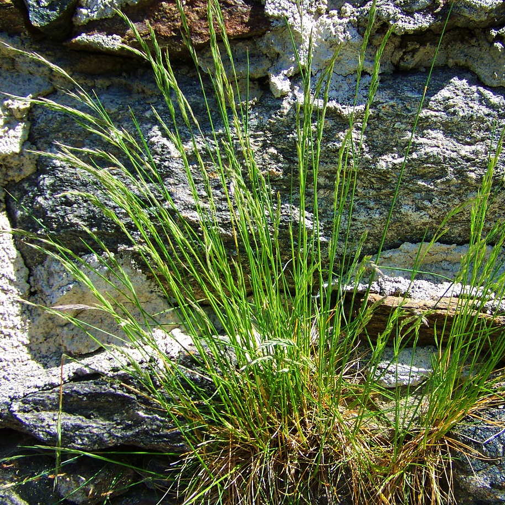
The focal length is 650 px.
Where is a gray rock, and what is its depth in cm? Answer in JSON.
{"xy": [463, 0], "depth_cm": 55.3}
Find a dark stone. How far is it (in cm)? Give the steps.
Pixel: (92, 417)
Edges: (3, 413), (180, 434)
Span in the image = √((180 - 3)² + (434 - 413)²) = 178 px
True span ≈ 14.4 cm
Distance from the camera = focal length · true span / span in the image = 650 · 14.4 / 178 = 52.6 cm
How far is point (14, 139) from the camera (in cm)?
56.4
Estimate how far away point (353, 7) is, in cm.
58.1
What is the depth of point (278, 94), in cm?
58.0
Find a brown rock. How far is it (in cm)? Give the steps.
Pixel: (170, 20)
Edges: (76, 33), (261, 8)
Span in the image = √((261 - 76)² + (33 - 8)²) = 187 px
True span ≈ 16.5 cm
Distance from the camera = focal length · true span / span in the image = 650 · 16.5 / 187 = 57.4 cm
